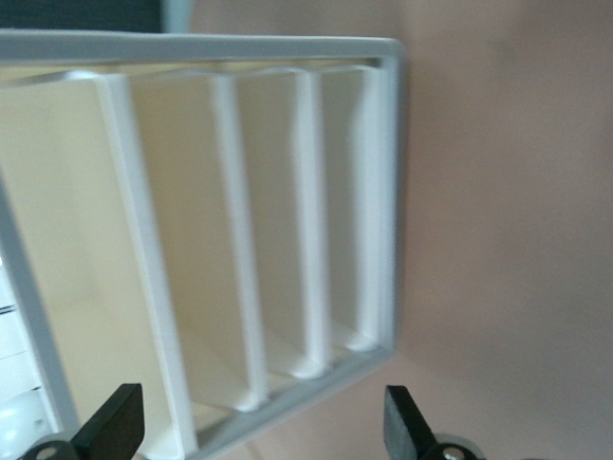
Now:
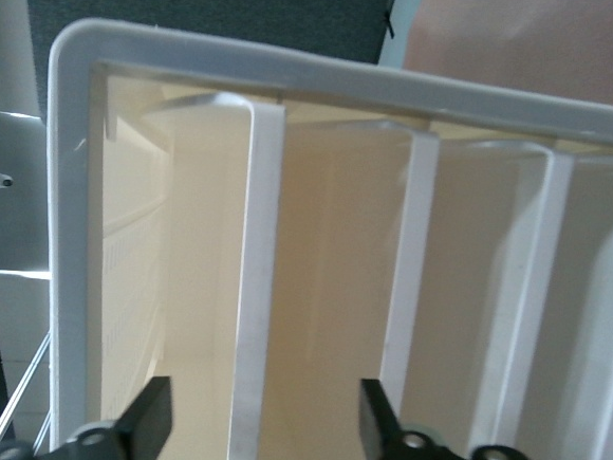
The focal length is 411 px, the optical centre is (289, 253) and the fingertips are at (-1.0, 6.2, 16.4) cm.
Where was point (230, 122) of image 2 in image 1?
[84, 90]
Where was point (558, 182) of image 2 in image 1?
[313, 89]
